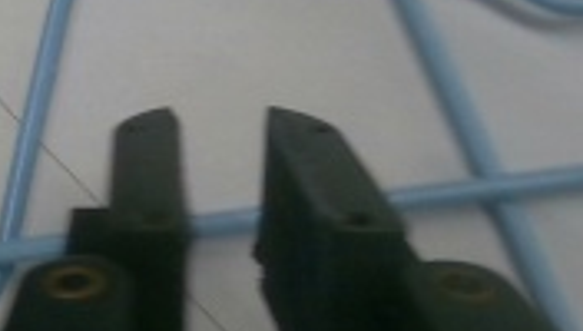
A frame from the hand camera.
What's the distance from my viewpoint to the spot at x=498, y=94? [cm] Leave out the unit.
15.8
Can you tell how far the spot at x=508, y=1 is from the camera? [cm] Leave out the unit.
16.6
Estimate how far from the lens the spot at x=468, y=312 is. [cm] Leave out the unit.
7.0
What's the camera depth reading for the spot at x=458, y=329? [cm] Leave out the unit.
6.8
How far do you reckon the spot at x=458, y=329 is from the spot at x=468, y=312? [cm] Leave out the unit.
0.3
Quick check: how far is the spot at x=332, y=170 from the spot at x=498, y=94? [cm] Leave out the unit.
8.4
